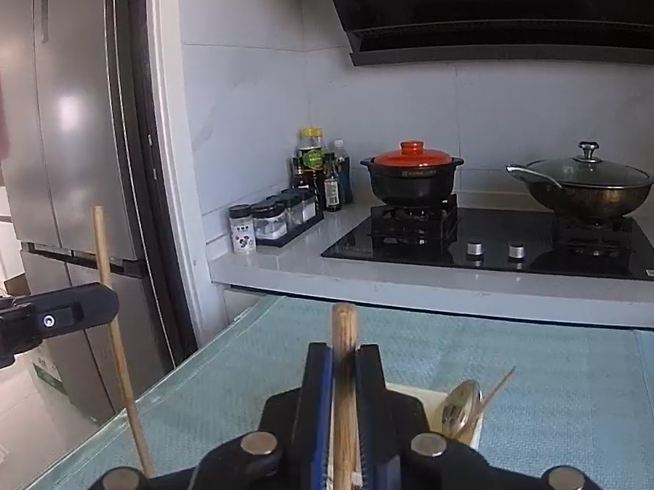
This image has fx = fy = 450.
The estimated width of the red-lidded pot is 0.217 meters.
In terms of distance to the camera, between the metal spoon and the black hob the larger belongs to the black hob.
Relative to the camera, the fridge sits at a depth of 1.060 meters.
